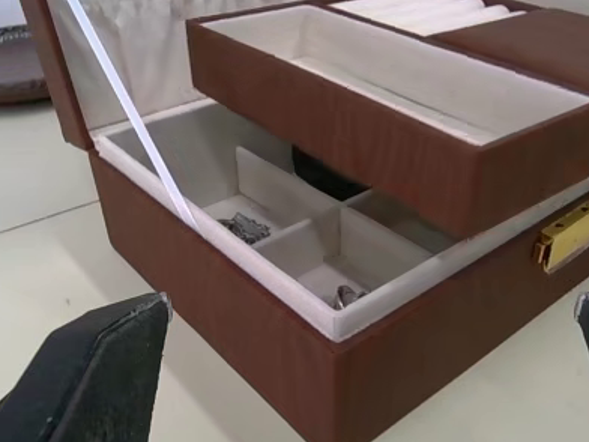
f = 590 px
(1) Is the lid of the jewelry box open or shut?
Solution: Open
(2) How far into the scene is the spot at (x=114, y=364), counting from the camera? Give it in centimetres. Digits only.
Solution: 7.8
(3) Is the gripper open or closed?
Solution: The gripper is open.
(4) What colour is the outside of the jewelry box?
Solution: Reddish brown
